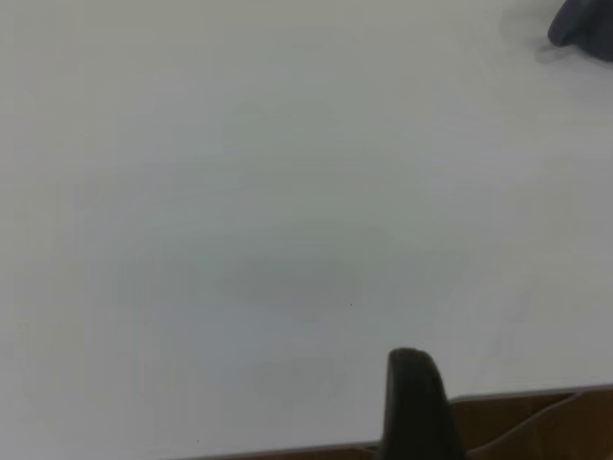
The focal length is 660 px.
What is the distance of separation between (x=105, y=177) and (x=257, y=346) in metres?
0.192

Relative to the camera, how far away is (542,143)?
55.8 cm

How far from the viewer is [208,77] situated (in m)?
0.590

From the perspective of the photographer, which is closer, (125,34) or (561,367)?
(561,367)

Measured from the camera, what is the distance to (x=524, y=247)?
1.702ft

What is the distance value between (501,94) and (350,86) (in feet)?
0.425

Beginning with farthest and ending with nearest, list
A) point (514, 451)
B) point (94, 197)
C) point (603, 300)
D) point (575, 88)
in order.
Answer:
1. point (514, 451)
2. point (575, 88)
3. point (94, 197)
4. point (603, 300)

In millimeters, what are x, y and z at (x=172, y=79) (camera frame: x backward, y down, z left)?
(-589, -132, 117)

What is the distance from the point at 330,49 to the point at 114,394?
345 millimetres

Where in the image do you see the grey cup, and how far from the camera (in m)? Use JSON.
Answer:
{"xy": [603, 19], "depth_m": 0.556}

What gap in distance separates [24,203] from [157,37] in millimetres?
192

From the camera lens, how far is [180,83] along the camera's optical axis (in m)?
0.588

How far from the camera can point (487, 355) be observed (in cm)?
48.4

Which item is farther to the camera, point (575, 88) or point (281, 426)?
point (575, 88)

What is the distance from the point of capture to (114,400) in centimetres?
47.2

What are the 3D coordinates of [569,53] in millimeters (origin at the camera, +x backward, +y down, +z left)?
(-596, -155, -231)

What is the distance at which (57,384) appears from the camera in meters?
0.477

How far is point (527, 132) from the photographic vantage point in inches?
22.15
